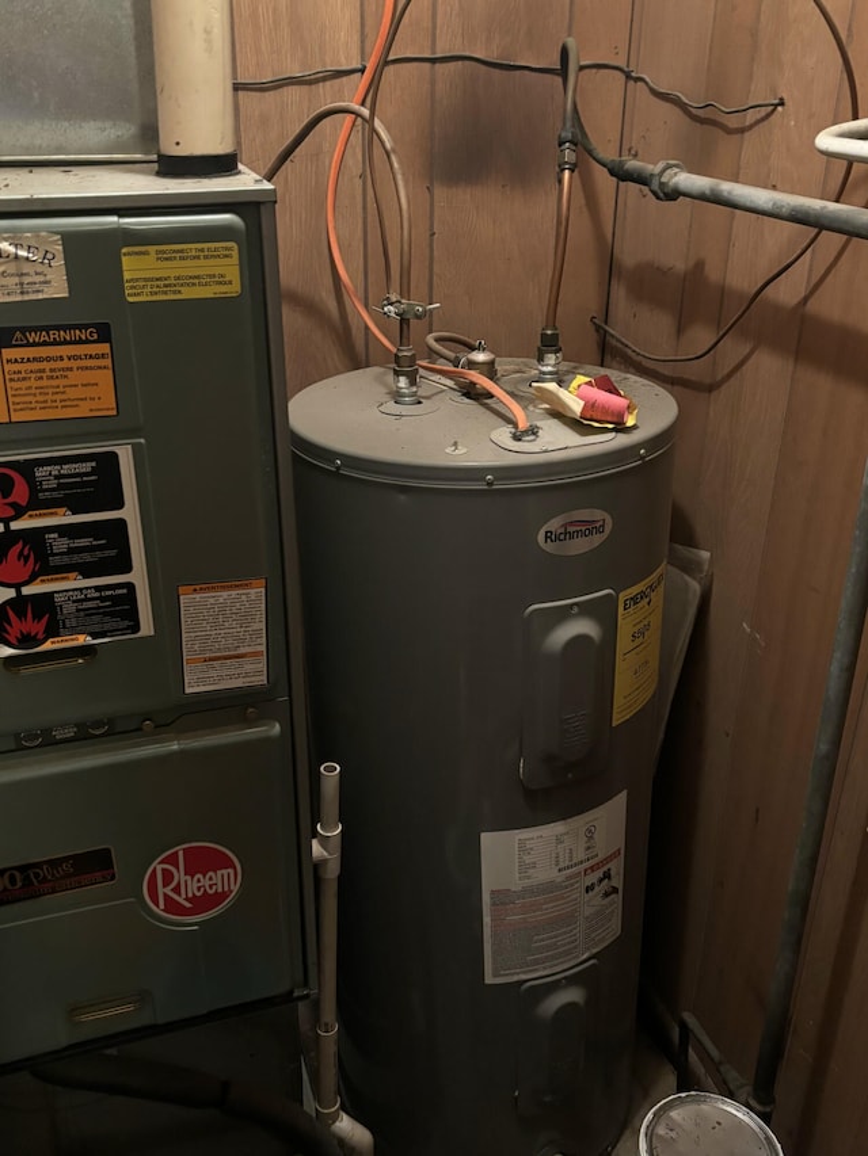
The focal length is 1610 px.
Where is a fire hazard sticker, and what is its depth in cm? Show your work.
Pixel: (552, 893)
Edge pixels: (488, 983), (623, 792)
Size in pixels = sqrt((623 - 488)**2 + (983 - 792)**2) = 234 px
Actual size ~ 32.8 cm
Distance from the camera = focal length * actual size / size in pixels = 1610 * 32.8 / 234 = 225.7 cm
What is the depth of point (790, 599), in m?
2.285
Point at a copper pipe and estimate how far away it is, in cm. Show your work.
Pixel: (559, 247)
Edge pixels: (549, 328), (567, 168)
Size in pixels = sqrt((567 - 549)**2 + (328 - 168)**2) = 161 px
Actual size ~ 23.2 cm
Distance from the camera = focal length * actual size / size in pixels = 1610 * 23.2 / 161 = 232.0 cm
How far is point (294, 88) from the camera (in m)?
2.242
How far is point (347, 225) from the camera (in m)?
2.346
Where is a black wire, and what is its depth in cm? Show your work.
Pixel: (502, 65)
Edge pixels: (238, 81), (783, 98)
Size in pixels = sqrt((783 - 238)**2 + (98 - 81)**2) = 545 px
Actual size ~ 75.8 cm
Distance from the camera = focal length * actual size / size in pixels = 1610 * 75.8 / 545 = 223.9 cm
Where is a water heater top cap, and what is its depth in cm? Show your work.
Pixel: (468, 430)
Edge pixels: (292, 427), (672, 435)
Size in pixels = sqrt((672 - 292)**2 + (435 - 427)**2) = 380 px
Actual size ~ 48.7 cm
Distance from the camera = focal length * actual size / size in pixels = 1610 * 48.7 / 380 = 206.3 cm
